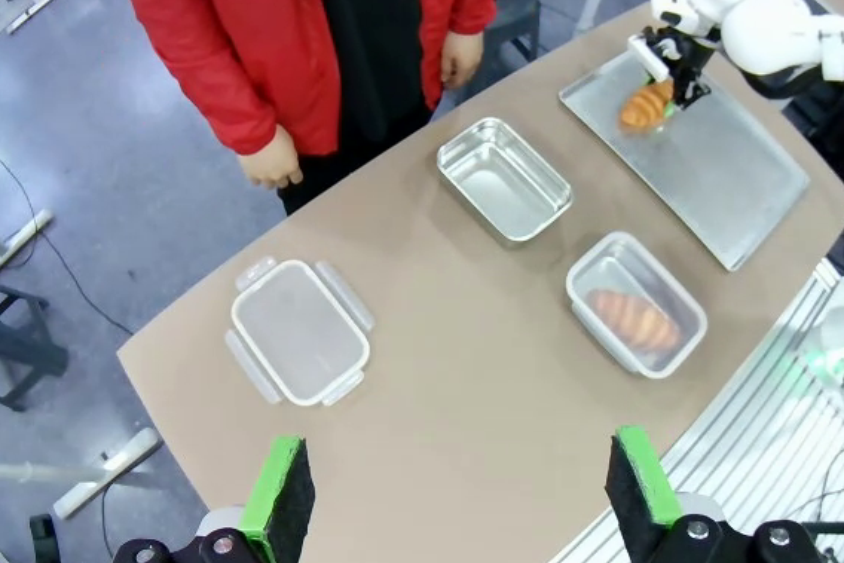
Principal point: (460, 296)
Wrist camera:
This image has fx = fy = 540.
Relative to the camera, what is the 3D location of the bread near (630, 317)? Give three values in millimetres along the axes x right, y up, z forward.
(231, -28, 704)
